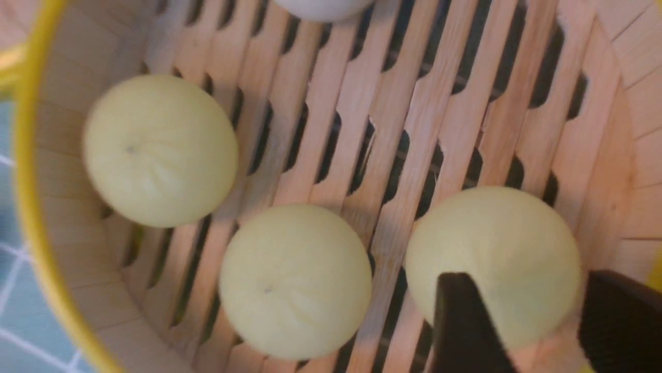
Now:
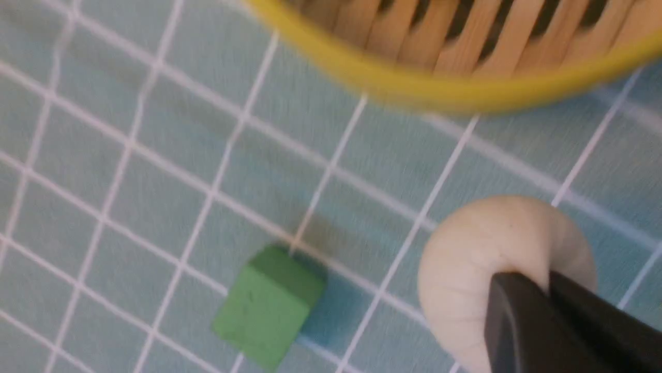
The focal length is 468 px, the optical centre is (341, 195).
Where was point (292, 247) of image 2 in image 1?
out of view
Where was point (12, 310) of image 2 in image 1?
out of view
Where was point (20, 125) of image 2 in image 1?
out of view
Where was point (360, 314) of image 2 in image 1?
out of view
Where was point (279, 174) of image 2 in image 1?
out of view
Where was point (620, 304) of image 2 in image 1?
out of view
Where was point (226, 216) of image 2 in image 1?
out of view
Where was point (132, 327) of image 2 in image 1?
out of view
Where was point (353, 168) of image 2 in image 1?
out of view
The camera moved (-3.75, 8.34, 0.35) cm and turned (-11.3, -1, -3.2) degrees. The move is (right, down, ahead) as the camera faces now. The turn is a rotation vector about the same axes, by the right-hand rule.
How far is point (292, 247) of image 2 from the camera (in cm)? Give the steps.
Same point in image 1: out of view, so can't triangulate
Depth by eye: about 24.0 cm
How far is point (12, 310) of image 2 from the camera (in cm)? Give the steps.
Same point in image 1: out of view, so can't triangulate
Depth by eye: about 28.0 cm
